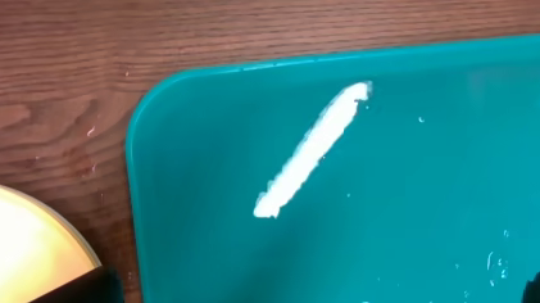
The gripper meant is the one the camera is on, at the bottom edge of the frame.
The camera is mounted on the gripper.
How much further along its pointing direction must the tool tip go to reach the level of the tray at (367, 184)? Answer in cm. -> Approximately 17.6 cm.
From the wrist camera, does the tray at (367, 184) show up left or right of the gripper? -> Right.
